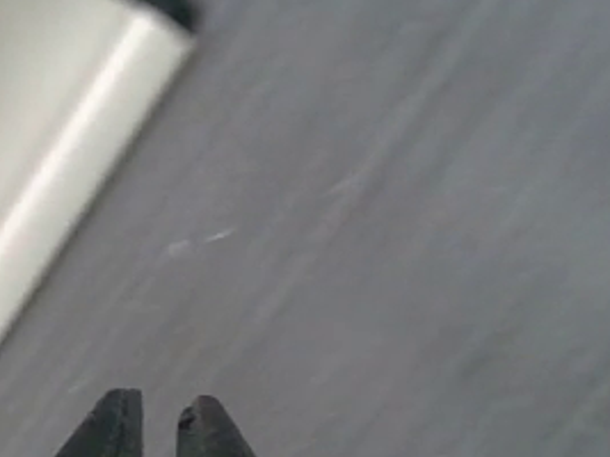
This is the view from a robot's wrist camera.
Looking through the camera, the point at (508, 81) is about 34.2 cm away.
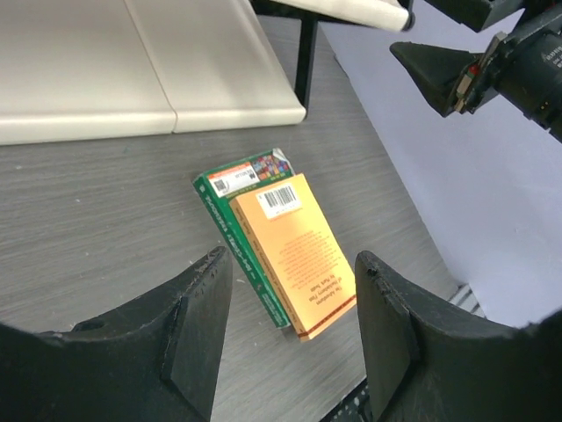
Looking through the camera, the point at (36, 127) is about 34.7 cm away.
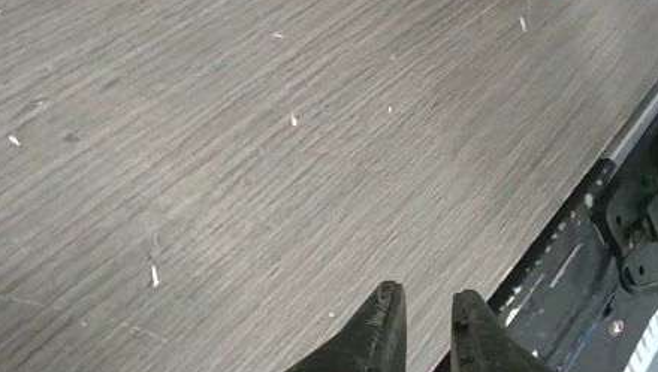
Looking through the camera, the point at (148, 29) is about 23.1 cm away.
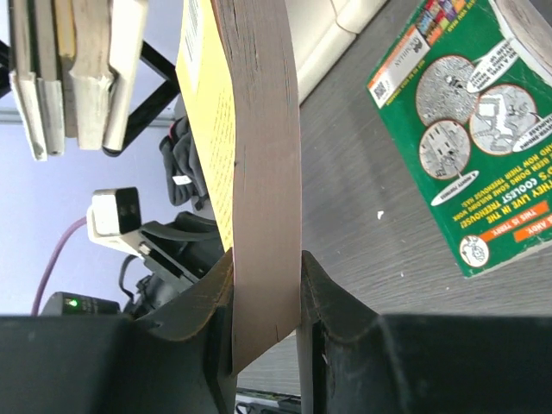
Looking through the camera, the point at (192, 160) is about 77.5 cm away.
